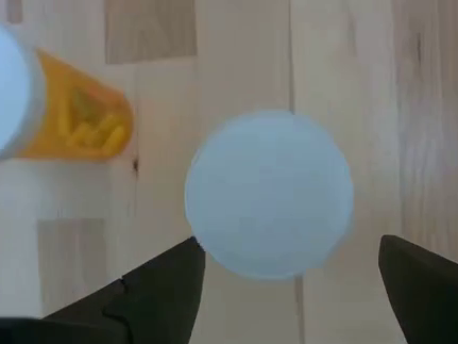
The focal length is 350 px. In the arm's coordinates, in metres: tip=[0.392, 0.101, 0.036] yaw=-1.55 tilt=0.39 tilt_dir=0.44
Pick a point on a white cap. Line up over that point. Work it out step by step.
White cap: at (270, 186)
Going straight down, the gripper lands at: (294, 247)
Error right in the picture ≈ -0.005 m
Error up in the picture ≈ 0.020 m
Picture right, in the arm's axes = (cos(yaw), sin(yaw)) = (cos(-1.55), sin(-1.55)) = (0.021, -1.000)
Picture up, in the arm's axes = (-sin(yaw), cos(yaw)) = (1.000, 0.021)
Move = error right × picture right + error up × picture up = -0.005 × (0.021, -1.000) + 0.020 × (1.000, 0.021) = (0.020, 0.005) m
Goal = tip + move = (0.392, 0.101) + (0.020, 0.005) = (0.412, 0.106) m
Length of the move = √(0.020² + 0.005²) = 0.021 m
Already lined up (within 0.02 m)? 0.021 ≥ 0.02, so no
